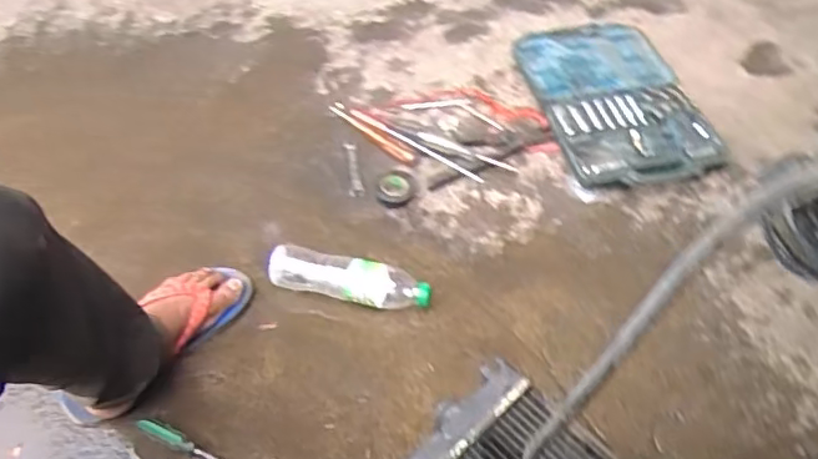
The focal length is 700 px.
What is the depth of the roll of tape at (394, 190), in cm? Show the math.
Opposite edges: (375, 188), (418, 188)
Actual span parallel to the image plane ≈ 6.7 cm
Span in pixels = 418 - 375 = 43 px
Depth = focal length * actual span / span in pixels = 700 * 6.7 / 43 = 109.1 cm
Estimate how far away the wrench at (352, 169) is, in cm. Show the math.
Opposite edges: (350, 143), (357, 196)
Actual span parallel to the image plane ≈ 8.8 cm
Span in pixels = sqrt((357 - 350)^2 + (196 - 143)^2) = 53 px
Depth = focal length * actual span / span in pixels = 700 * 8.8 / 53 = 116.2 cm
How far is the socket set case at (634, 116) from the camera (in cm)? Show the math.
Opposite edges: (515, 42), (724, 163)
Actual span parallel to the image plane ≈ 40.3 cm
Span in pixels = sqrt((724 - 515)^2 + (163 - 42)^2) = 241 px
Depth = focal length * actual span / span in pixels = 700 * 40.3 / 241 = 117.1 cm
